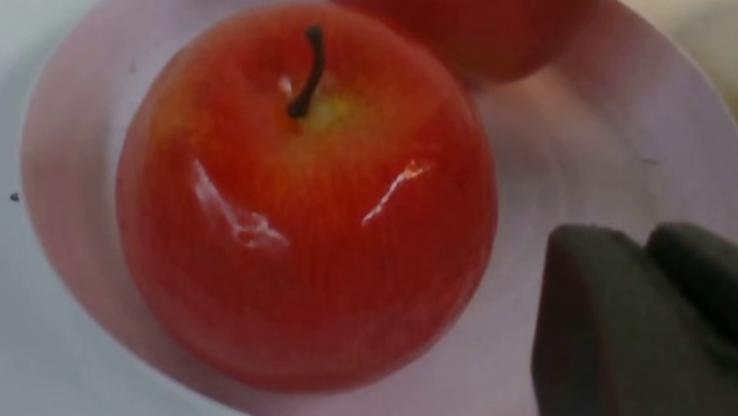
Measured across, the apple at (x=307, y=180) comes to 7.6 cm.
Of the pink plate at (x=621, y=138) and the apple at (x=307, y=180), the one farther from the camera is the pink plate.
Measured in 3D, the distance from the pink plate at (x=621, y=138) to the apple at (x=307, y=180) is 13.7 cm.
